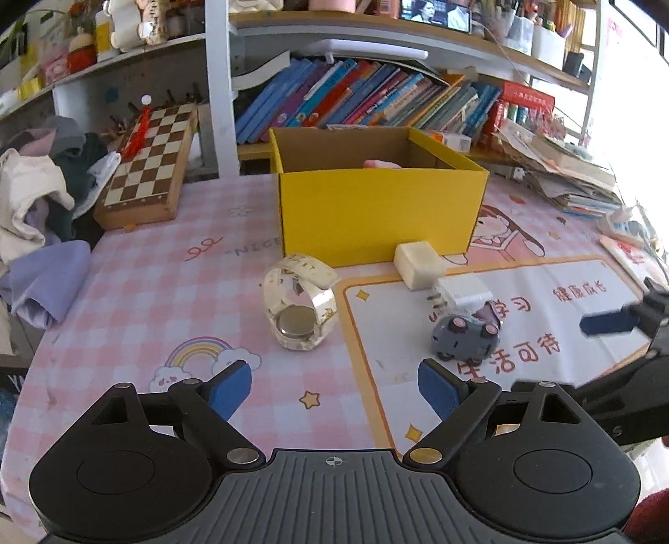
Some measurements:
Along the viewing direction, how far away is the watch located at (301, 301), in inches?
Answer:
It's roughly 8.8 inches from the lens.
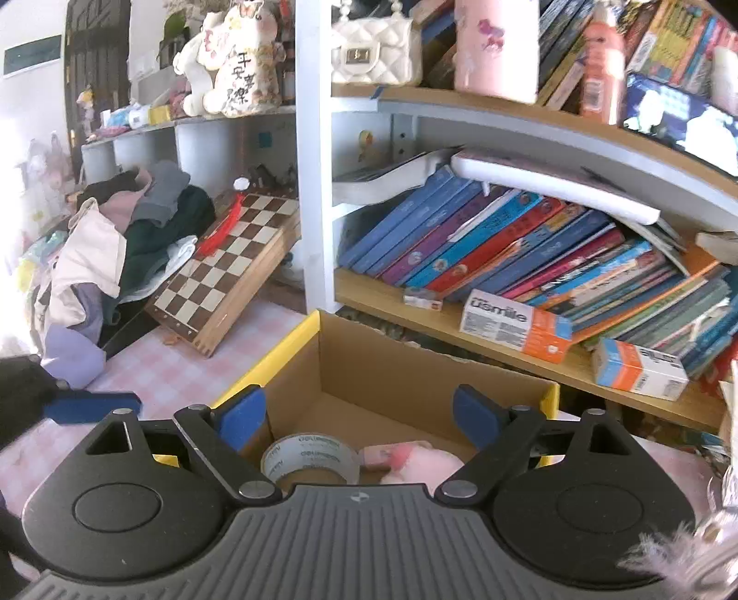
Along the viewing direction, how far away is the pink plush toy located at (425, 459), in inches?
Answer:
It's roughly 9.3 inches from the lens.
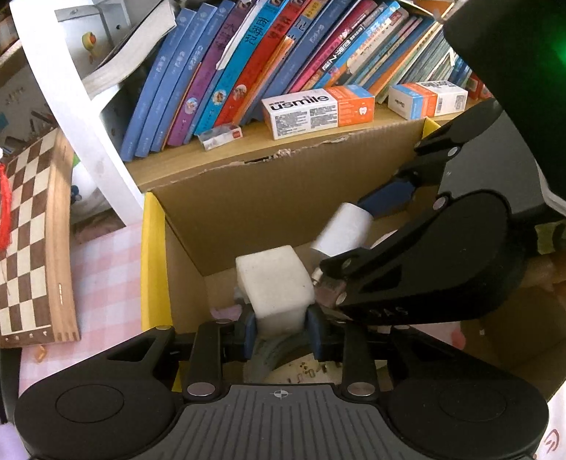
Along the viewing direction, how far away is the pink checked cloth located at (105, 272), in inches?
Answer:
It's roughly 11.1 inches from the lens.
